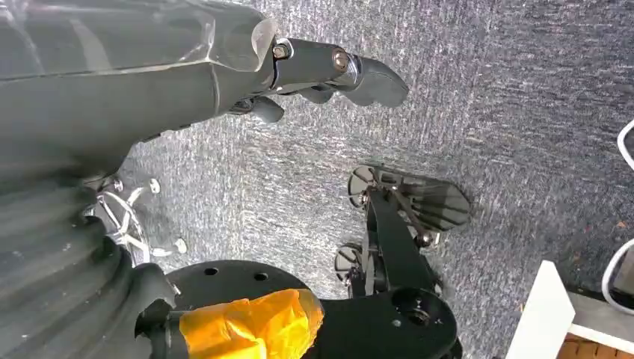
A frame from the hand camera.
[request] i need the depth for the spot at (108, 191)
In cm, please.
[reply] 110.9
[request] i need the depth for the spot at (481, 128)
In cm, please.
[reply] 56.4
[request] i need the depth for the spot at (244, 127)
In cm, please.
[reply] 81.4
